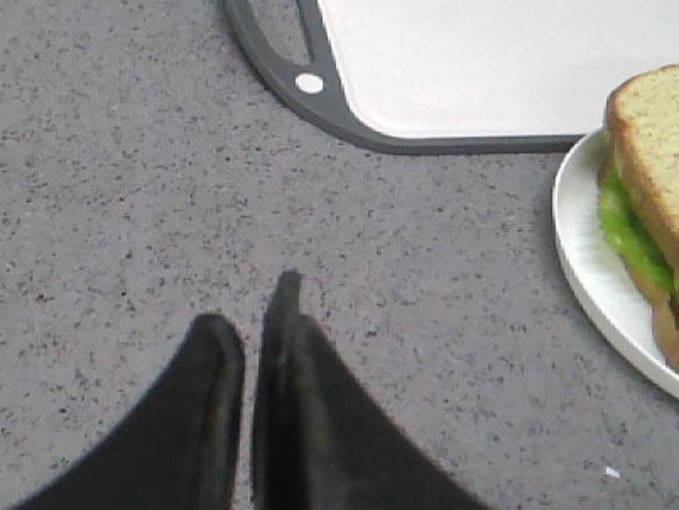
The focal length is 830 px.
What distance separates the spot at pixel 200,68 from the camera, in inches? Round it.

17 inches.

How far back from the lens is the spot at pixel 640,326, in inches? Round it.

15 inches.

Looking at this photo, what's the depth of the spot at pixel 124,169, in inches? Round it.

15 inches.

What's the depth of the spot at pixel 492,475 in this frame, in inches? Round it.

13 inches.

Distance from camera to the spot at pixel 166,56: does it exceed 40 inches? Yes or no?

No.

